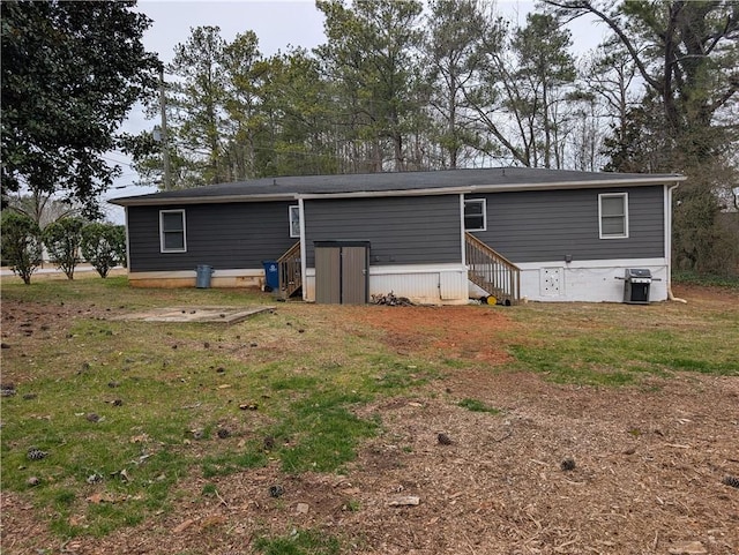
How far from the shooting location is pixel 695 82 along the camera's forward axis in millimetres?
18812

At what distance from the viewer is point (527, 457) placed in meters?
2.80

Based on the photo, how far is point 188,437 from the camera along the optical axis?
10.1ft

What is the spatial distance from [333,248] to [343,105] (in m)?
15.8

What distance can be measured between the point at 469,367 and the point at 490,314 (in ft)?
13.8

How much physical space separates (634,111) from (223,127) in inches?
816

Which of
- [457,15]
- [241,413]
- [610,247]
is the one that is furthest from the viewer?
[457,15]

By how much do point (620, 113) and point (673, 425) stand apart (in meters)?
24.1

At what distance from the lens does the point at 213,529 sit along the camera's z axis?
213 cm

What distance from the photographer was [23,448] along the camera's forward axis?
2836 mm

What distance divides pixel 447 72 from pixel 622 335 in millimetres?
19550

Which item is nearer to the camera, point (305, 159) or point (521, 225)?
point (521, 225)

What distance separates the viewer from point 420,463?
2754mm

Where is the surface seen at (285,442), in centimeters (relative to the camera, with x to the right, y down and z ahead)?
(-57, 112, 303)

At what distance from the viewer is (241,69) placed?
78.1 ft

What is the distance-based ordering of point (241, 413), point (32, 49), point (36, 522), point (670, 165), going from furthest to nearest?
point (670, 165) → point (32, 49) → point (241, 413) → point (36, 522)

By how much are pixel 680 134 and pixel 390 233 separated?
15580 mm

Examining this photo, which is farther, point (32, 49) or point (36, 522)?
point (32, 49)

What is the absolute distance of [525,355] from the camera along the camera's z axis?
5.45m

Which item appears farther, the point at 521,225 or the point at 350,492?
the point at 521,225

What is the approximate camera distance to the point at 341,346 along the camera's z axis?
19.0ft

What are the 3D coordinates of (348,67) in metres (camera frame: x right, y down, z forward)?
(-1.07, -10.55, 22.39)

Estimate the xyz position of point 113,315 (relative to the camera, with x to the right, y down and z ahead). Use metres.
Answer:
(-4.20, 0.63, 7.32)
